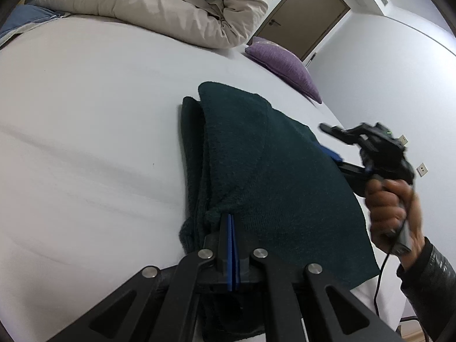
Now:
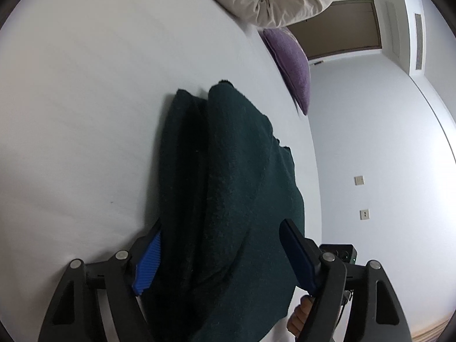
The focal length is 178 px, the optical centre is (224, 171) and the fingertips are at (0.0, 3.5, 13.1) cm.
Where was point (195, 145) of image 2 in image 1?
[201, 124]
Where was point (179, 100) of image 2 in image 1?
[185, 102]
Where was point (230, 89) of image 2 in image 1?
[210, 83]
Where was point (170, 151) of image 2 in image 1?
[187, 132]
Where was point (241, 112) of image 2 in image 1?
[222, 91]
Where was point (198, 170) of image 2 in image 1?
[206, 133]
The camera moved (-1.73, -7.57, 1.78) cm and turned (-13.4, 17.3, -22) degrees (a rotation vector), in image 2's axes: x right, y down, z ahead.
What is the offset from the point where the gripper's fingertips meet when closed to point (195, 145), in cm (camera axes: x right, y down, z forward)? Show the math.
In image 1: (201, 124)
Lens distortion: small
With the camera's turn undone = (201, 124) rotated by (13.4, -17.3, 22) degrees = (171, 53)
Shift in y = 53 - 145 = -92 px
Pixels from centre = 53 - 171 = -118 px
Depth = (focal length * move down - pixels from centre * move ahead) / shift = (178 * (-7.57) - (-118) * 1.78) / (-92) = (-1347.46 - (-210.04)) / (-92) = -1137.42 / (-92) = 12.4 cm
Right of the camera = (x - centre x) * depth / focal length = (195 - 224) * 12.4 / 178 = -2.0 cm
Down from the camera = (y - centre y) * depth / focal length = (145 - 171) * 12.4 / 178 = -1.8 cm
Offset = (right, down, depth) - fingertips = (-2.0, -1.8, 12.4) - (0.0, 3.5, 13.1) = (-2.0, -5.3, -0.7) cm
Would closing now pinch that exact spot? no
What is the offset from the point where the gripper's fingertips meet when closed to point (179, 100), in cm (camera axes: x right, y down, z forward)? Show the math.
In image 1: (185, 102)
Lens distortion: small
With the camera's turn undone = (185, 102) rotated by (13.4, -17.3, 22) degrees = (161, 13)
Shift in y = 13 - 100 = -87 px
Pixels from centre = 13 - 171 = -158 px
Depth = (focal length * move down - pixels from centre * move ahead) / shift = (178 * (-7.57) - (-158) * 1.78) / (-87) = (-1347.46 - (-281.24)) / (-87) = -1066.22 / (-87) = 12.3 cm
Right of the camera ~ -3.4 cm
Down from the camera ~ -5.4 cm
Offset = (right, down, depth) - fingertips = (-3.4, -5.4, 12.3) - (0.0, 3.5, 13.1) = (-3.4, -8.9, -0.8) cm
Would closing now pinch that exact spot? no
